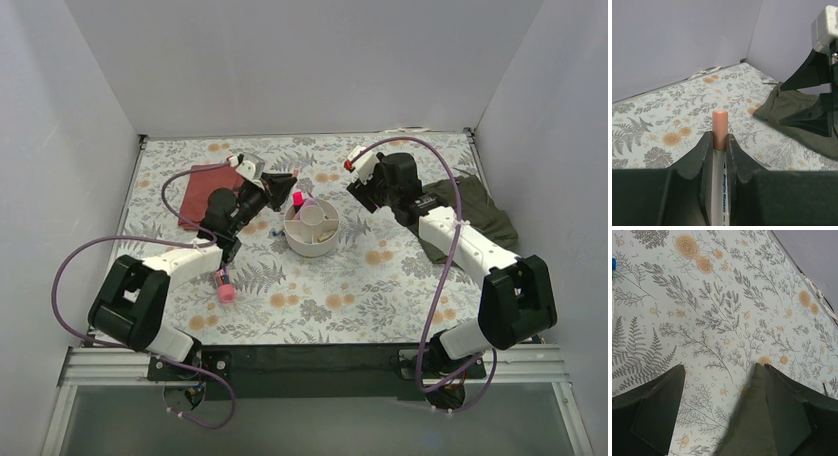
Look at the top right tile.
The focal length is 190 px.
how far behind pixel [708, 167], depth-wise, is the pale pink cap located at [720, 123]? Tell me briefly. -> The pale pink cap located at [720, 123] is farther by 0.050 metres.
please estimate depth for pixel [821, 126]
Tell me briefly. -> 0.267 metres, roughly.
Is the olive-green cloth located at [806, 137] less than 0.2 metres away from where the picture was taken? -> no
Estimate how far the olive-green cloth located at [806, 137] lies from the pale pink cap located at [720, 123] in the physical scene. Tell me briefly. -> About 0.428 metres, straight-line.
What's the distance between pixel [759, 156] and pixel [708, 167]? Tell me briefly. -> My estimate is 0.376 metres.
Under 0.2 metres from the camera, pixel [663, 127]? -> no
